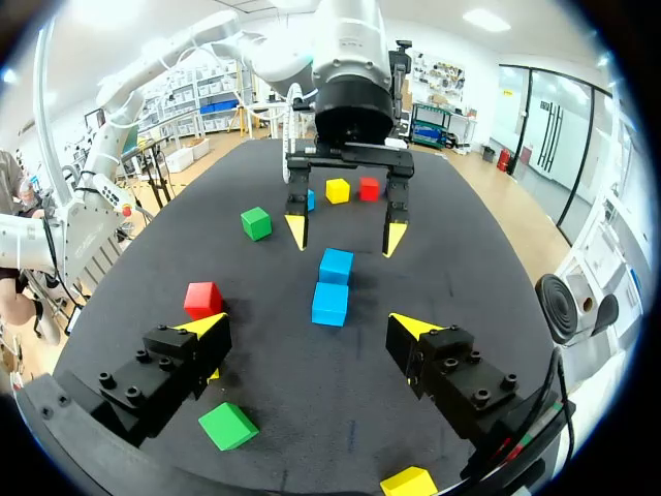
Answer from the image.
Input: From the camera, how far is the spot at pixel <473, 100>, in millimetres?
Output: 2951
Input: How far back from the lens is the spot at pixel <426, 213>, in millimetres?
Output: 346
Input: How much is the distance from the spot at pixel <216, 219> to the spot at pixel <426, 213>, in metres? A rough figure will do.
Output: 0.35
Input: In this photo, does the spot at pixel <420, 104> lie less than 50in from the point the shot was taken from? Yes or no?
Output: No.
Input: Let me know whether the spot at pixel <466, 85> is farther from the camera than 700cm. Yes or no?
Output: No.
